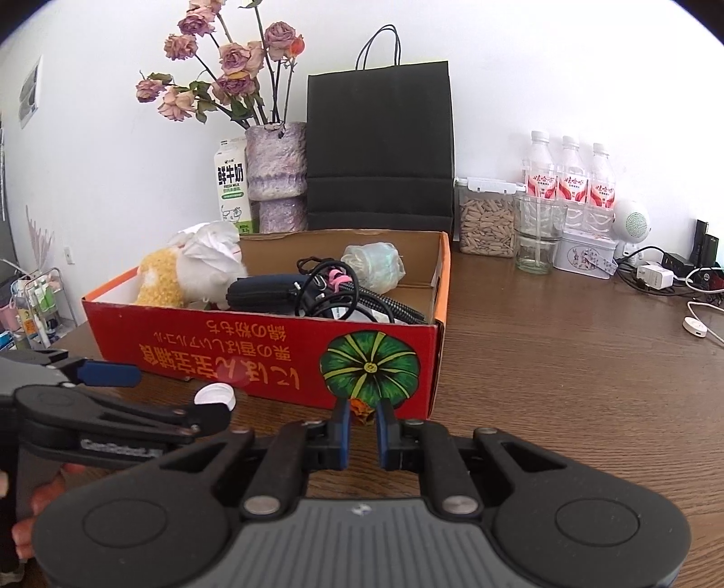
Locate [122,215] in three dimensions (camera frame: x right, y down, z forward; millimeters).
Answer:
(-809, -375, 878)

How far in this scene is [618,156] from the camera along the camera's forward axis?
1.438 ft

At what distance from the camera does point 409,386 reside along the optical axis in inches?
7.63

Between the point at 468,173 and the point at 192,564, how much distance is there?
657 mm

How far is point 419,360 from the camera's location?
18.3 centimetres

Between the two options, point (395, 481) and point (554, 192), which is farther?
point (554, 192)

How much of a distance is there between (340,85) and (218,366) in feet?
1.669

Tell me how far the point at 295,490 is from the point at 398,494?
118 mm

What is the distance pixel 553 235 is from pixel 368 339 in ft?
1.376

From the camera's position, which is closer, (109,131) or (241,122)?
(241,122)

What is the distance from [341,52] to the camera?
1.640 ft

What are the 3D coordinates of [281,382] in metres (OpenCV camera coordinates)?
(-0.054, 0.037, 0.217)

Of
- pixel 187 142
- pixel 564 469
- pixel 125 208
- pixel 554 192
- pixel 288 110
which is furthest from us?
pixel 125 208

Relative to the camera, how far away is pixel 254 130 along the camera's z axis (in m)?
0.522

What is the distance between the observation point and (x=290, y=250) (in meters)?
0.415

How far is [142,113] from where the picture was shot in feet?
2.244

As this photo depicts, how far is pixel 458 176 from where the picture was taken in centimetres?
57.0

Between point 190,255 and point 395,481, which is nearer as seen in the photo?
point 395,481

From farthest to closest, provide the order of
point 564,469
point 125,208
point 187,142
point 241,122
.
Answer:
1. point 125,208
2. point 187,142
3. point 241,122
4. point 564,469

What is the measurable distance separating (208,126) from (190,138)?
0.072m

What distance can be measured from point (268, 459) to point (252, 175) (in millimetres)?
623

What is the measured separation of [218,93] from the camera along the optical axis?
51.7 centimetres

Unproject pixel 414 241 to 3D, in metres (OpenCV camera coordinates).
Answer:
(0.059, -0.098, 0.375)
